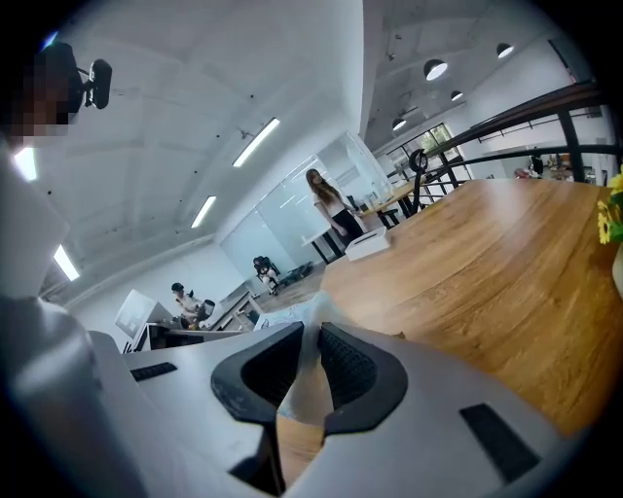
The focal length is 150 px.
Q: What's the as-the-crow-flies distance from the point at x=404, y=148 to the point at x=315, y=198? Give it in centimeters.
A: About 548.8 centimeters.
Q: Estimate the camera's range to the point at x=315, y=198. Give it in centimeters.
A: I'd say 168.6 centimeters.
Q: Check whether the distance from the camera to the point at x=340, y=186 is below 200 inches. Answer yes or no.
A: Yes
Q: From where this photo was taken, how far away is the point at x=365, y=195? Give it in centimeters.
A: It's about 164.8 centimeters away.
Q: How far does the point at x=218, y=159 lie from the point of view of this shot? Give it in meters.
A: Roughly 2.737 meters from the viewpoint.
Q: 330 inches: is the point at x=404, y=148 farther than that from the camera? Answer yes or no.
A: No
